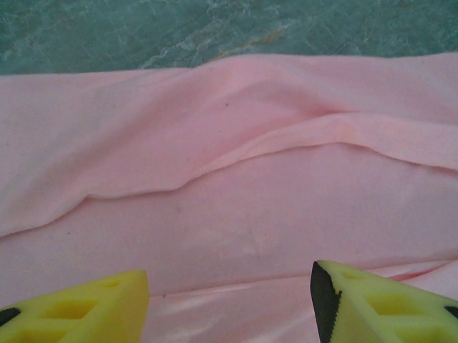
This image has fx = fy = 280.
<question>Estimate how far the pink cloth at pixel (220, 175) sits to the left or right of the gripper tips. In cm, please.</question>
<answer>left: 0.6</answer>
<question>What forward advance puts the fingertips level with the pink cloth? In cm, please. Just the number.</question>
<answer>9.8</answer>
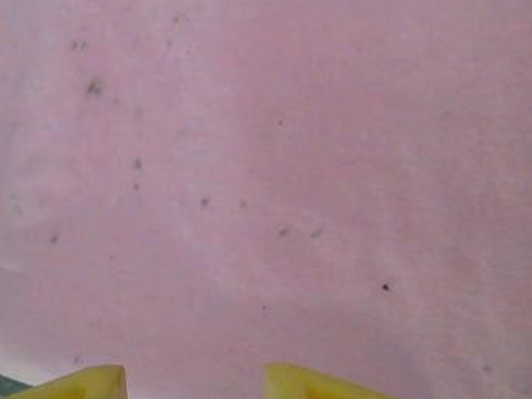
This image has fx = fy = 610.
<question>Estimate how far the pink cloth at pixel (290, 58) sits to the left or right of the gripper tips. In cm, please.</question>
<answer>right: 2.5</answer>
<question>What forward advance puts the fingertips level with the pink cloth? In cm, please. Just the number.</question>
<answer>8.3</answer>
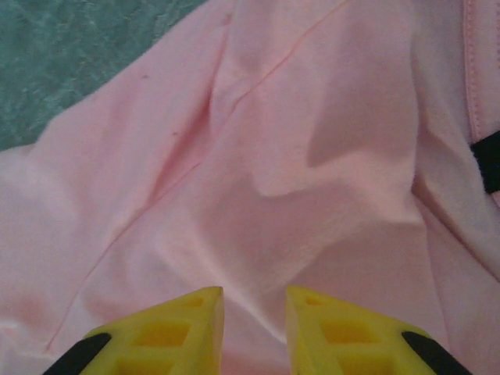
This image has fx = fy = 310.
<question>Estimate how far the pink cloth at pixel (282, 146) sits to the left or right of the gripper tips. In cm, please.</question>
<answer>right: 1.1</answer>
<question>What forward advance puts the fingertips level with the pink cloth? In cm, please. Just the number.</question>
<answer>4.1</answer>
